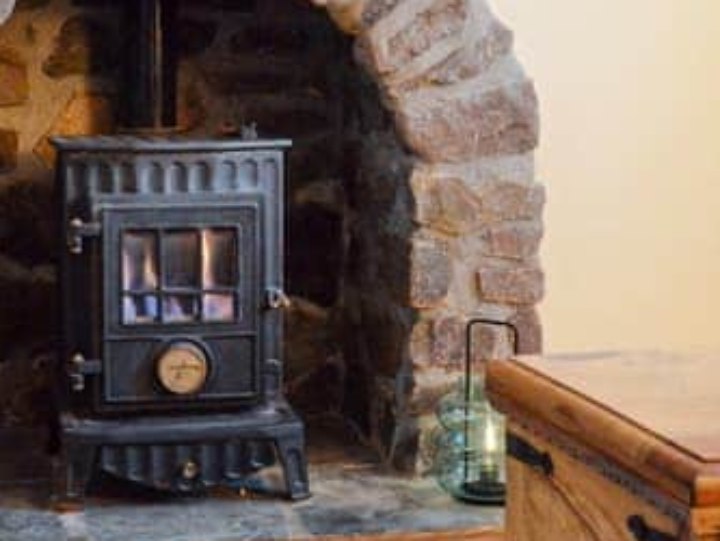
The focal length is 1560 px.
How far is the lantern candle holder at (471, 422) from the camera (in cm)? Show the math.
Endpoints: (485, 315), (465, 503)
Real size ≈ 34.2 cm
Size in pixels = √((485 − 465)² + (503 − 315)²) = 189 px
Depth = focal length × real size ÷ size in pixels = 1560 × 34.2 ÷ 189 = 282.3 cm
